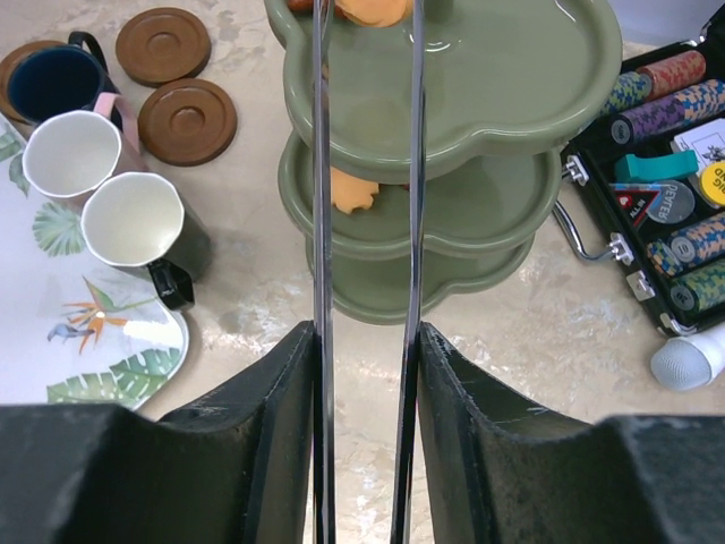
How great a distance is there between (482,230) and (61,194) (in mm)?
354

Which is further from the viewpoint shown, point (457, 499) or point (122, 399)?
point (122, 399)

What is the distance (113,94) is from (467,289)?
0.39 metres

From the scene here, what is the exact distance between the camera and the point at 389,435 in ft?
1.41

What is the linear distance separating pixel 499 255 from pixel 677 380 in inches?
8.07

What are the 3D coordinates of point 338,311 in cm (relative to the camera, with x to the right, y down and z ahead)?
(-3.4, 3.3, 45.8)

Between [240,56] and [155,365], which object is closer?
[155,365]

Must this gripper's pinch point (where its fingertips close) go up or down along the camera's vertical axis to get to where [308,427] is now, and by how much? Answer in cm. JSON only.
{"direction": "down", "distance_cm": 2.2}

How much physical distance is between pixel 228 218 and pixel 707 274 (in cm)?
49.7

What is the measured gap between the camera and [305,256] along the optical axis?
1.551 ft

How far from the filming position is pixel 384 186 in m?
0.35

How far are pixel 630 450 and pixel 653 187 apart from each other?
0.54 meters

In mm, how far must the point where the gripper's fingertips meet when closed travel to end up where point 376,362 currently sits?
304

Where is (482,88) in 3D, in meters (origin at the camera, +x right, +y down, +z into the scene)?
(0.059, -0.101, 0.236)

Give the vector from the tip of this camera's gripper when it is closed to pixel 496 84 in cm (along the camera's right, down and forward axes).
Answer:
(6.8, -12.2, 8.7)

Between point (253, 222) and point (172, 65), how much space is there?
0.22 meters

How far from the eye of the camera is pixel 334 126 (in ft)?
0.75

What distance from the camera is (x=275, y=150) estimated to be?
1.657ft

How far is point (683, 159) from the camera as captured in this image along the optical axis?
474mm

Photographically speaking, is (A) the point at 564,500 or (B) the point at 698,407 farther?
(B) the point at 698,407

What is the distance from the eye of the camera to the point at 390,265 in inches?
18.27

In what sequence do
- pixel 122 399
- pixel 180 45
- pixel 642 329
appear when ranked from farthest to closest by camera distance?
pixel 180 45 → pixel 642 329 → pixel 122 399

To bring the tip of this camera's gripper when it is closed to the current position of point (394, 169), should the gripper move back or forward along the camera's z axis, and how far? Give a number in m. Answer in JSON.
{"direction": "forward", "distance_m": 0.075}

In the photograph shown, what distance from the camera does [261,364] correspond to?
0.10m

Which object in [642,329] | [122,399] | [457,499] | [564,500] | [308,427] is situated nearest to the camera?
[564,500]

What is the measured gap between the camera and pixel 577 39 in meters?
0.24

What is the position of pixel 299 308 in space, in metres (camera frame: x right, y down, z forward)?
(-0.074, 0.031, 0.458)
